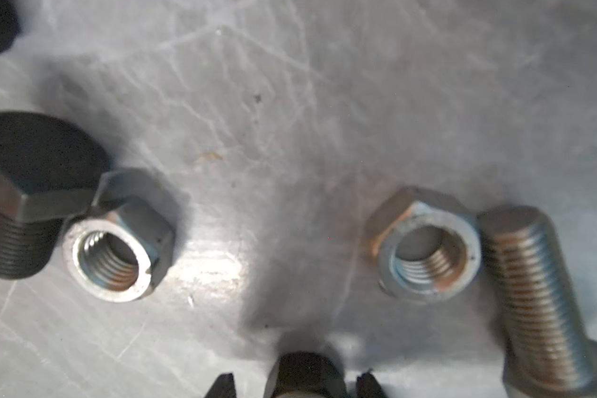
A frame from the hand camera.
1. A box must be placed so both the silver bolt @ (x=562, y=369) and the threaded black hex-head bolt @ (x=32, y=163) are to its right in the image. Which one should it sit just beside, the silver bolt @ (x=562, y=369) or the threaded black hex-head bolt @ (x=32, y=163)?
the threaded black hex-head bolt
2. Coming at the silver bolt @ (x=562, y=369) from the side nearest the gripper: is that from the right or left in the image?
left
